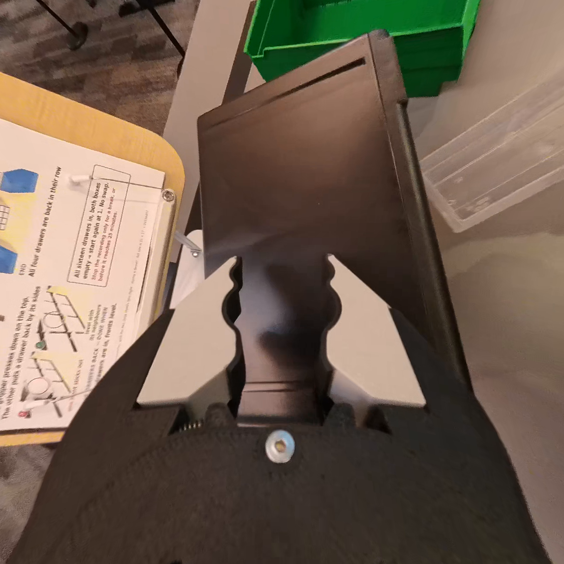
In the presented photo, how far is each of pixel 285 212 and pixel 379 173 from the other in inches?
2.56

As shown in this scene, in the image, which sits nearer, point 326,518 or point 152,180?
point 326,518

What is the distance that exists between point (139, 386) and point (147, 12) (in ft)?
9.192

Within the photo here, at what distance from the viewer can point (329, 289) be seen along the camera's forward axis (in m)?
0.103

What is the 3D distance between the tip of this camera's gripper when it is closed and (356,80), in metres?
0.133

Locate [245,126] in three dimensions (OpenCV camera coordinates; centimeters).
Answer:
(-3.0, -12.6, 19.1)

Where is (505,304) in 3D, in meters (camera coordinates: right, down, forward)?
(0.274, 0.027, 0.290)

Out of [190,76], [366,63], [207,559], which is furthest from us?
[190,76]

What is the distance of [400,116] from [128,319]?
30.1 centimetres

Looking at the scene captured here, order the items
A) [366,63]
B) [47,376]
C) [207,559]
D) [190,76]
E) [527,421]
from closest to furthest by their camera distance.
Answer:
[207,559], [366,63], [47,376], [527,421], [190,76]

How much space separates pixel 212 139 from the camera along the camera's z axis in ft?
0.663

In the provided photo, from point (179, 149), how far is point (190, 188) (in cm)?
10.4

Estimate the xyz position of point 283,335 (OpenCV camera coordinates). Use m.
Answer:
(0.001, 0.036, 0.158)

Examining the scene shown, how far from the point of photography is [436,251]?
13.6 cm

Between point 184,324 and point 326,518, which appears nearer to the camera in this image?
point 326,518

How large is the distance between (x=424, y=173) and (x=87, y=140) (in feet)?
1.064

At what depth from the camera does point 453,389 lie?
0.064 metres

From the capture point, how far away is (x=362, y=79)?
16.1cm

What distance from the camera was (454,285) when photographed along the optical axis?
310mm

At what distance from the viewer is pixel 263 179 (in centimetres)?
17.9

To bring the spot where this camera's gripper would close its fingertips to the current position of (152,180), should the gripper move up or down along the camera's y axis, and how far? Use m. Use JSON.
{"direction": "up", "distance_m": 0.101}

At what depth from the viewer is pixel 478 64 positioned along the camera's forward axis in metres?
0.334

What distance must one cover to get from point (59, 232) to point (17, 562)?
0.930 feet

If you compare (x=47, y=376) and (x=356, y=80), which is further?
(x=47, y=376)

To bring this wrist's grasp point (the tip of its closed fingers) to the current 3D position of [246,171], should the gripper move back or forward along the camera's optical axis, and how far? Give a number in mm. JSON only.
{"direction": "forward", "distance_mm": 34}

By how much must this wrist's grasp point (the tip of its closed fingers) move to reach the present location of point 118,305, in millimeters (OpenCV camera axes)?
(-175, 41, 102)

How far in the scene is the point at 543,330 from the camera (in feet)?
0.902
